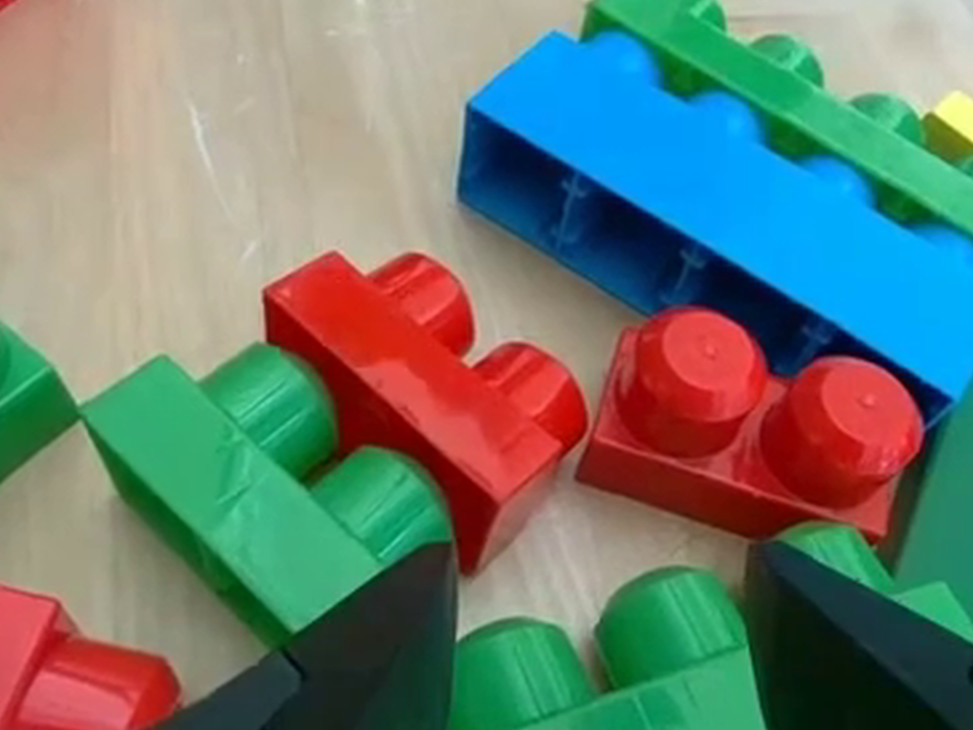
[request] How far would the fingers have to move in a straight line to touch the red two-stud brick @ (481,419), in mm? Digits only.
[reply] 56
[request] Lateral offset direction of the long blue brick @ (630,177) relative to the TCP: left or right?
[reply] right
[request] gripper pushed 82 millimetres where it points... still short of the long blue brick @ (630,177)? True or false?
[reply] True
